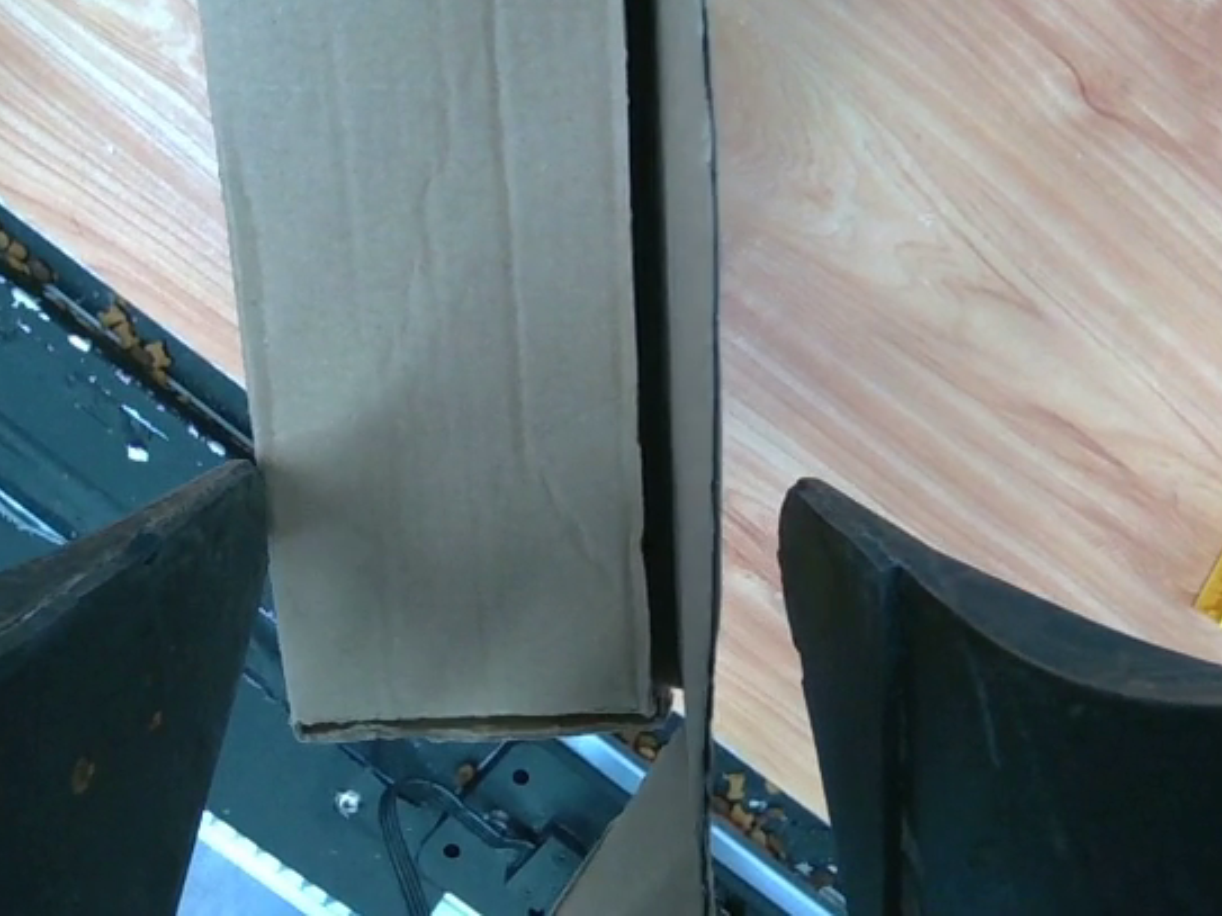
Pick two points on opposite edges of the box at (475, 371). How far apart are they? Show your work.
Real size ~ 7.0 cm
Endpoints: (247, 381), (717, 362)
Apparent size = sqrt((717 - 247)**2 + (381 - 362)**2) = 470 px
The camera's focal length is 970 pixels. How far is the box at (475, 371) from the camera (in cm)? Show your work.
Distance from the camera = focal length * real size / apparent size = 970 * 7.0 / 470 = 14.4 cm
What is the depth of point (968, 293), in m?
0.319
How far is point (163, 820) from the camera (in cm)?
11.1
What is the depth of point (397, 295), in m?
0.141
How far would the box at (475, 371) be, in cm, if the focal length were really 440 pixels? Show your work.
Distance from the camera = focal length * real size / apparent size = 440 * 7.0 / 470 = 6.6 cm
